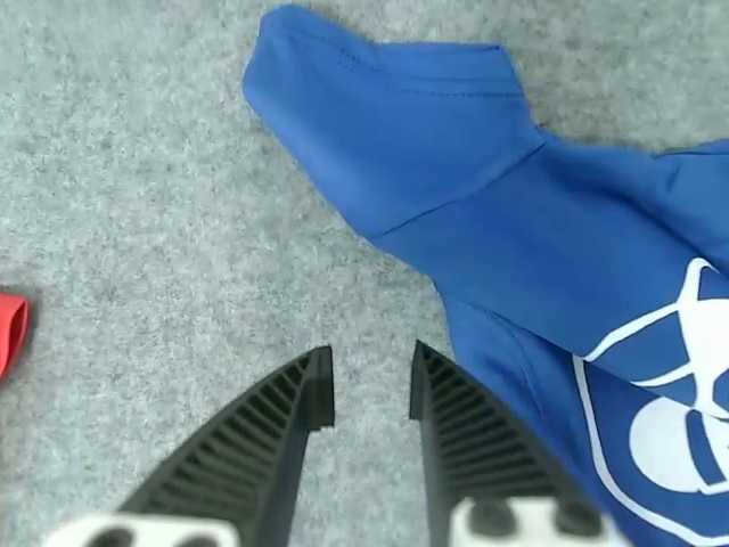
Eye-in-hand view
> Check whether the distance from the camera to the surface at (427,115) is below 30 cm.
yes
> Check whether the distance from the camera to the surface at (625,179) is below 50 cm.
yes
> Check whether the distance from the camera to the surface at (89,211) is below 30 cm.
yes
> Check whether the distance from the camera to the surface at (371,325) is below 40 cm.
yes
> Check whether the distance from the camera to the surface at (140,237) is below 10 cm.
no
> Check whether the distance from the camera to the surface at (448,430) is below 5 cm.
no
